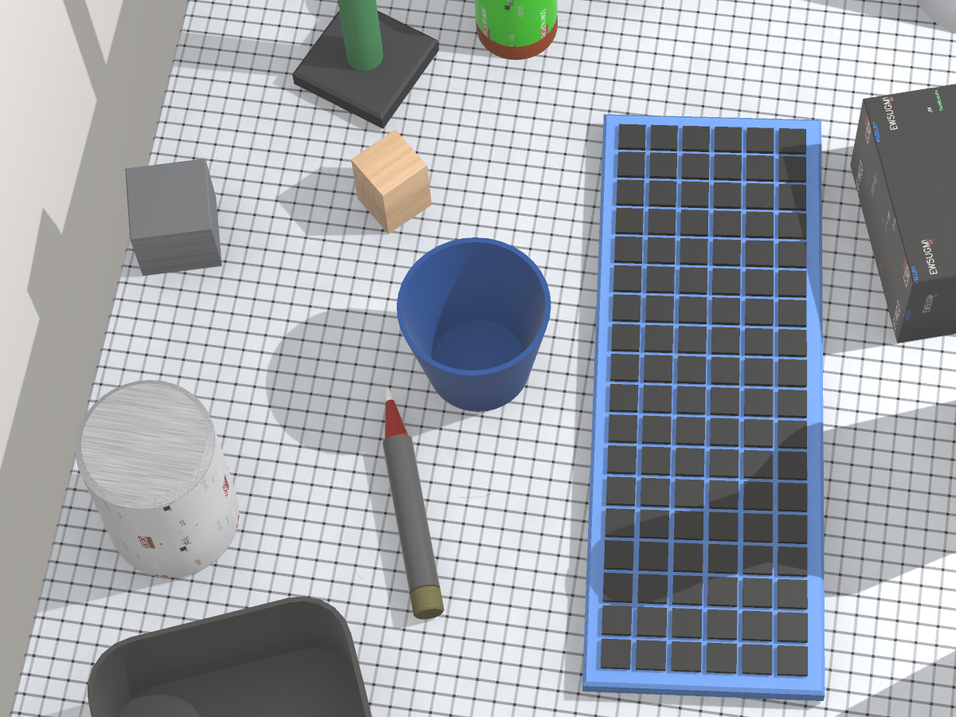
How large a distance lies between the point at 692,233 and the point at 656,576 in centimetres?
21.4

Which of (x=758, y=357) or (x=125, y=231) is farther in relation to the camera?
(x=125, y=231)

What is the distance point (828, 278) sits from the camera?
1.453 m

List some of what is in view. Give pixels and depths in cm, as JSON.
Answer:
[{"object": "can", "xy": [158, 477], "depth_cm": 129.5}, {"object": "block", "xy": [173, 217], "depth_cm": 143.4}]

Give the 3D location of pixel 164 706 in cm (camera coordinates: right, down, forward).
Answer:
(-17.1, 18.9, 135.3)

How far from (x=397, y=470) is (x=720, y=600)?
194 millimetres

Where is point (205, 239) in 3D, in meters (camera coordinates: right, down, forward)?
(-0.158, -0.069, 1.440)

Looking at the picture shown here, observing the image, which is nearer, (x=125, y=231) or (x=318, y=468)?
(x=318, y=468)

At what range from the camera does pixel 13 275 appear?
145.2cm

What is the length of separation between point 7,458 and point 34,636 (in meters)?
0.150

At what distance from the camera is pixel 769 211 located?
1458mm

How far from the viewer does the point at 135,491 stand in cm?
129.2

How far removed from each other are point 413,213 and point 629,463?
0.210 meters

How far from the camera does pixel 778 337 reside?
141.9 cm

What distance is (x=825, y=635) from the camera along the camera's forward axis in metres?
1.359

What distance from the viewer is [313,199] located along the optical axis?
4.886 feet

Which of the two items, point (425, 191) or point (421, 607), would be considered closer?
point (421, 607)

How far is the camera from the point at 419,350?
4.456 ft
